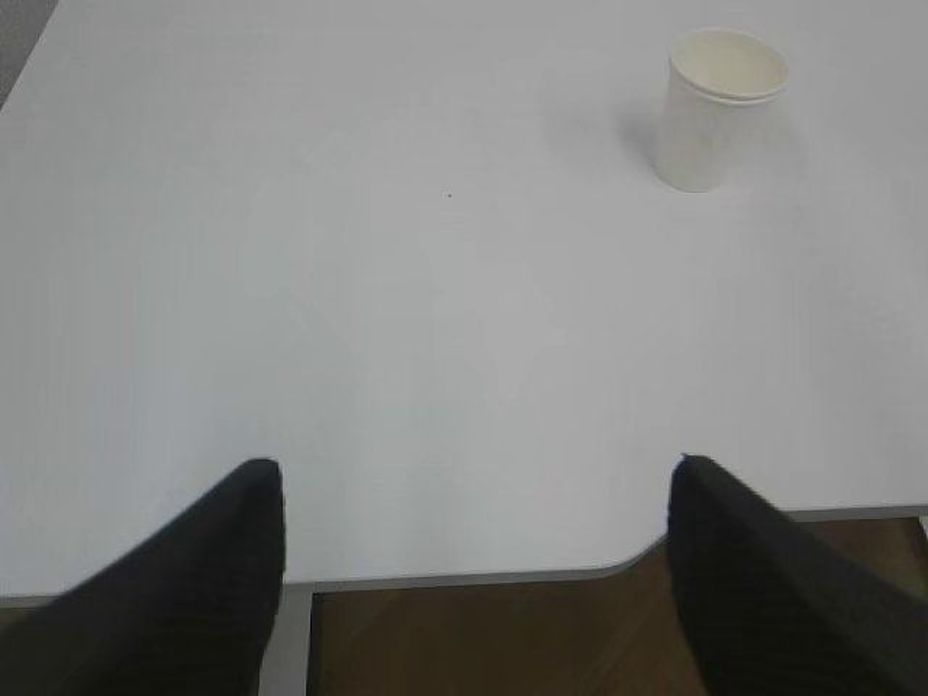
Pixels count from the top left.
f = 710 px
the cup located at (719, 108) approach depth from the fingertips	36.3 centimetres
end effector line-up move for the cup located at (719, 108)	15.4 centimetres to the right, 3.8 centimetres up
